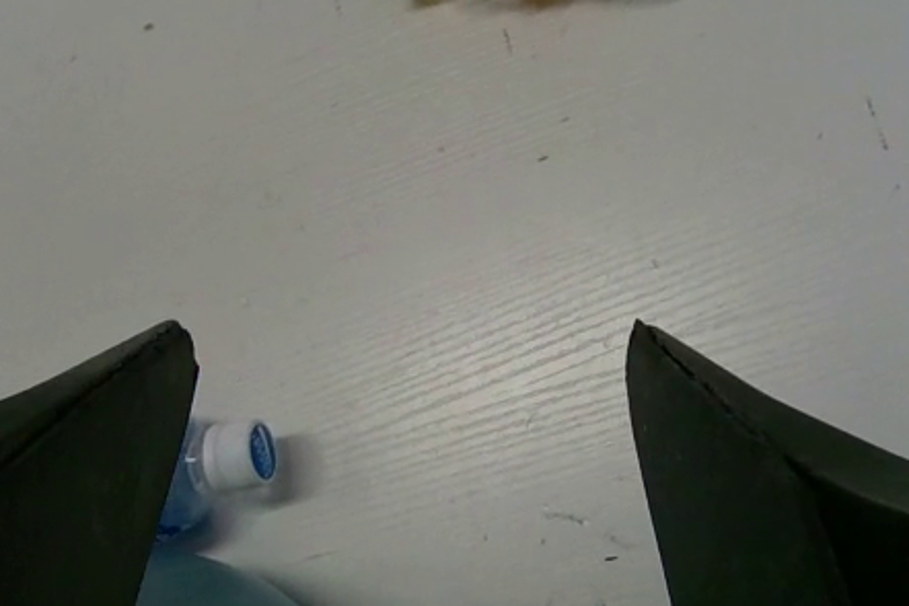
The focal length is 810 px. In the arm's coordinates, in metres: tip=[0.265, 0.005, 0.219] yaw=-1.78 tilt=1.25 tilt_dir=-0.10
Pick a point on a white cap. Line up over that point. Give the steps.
White cap: at (239, 448)
Where the gripper would land: (591, 454)
Error right in the image ≈ -0.144 m
Error up in the image ≈ 0.003 m
Image right, in the arm's axes = (cos(yaw), sin(yaw)) = (cos(-1.78), sin(-1.78)) = (-0.208, -0.978)
Image up, in the arm's axes = (-sin(yaw), cos(yaw)) = (0.978, -0.208)
Move = error right × image right + error up × image up = -0.144 × (-0.208, -0.978) + 0.003 × (0.978, -0.208) = (0.033, 0.140) m
Goal = tip + move = (0.265, 0.005) + (0.033, 0.140) = (0.298, 0.145) m
Length of the move = √(0.033² + 0.140²) = 0.144 m
Lined up before the move (within 0.02 m)? 0.144 ≥ 0.02, so no
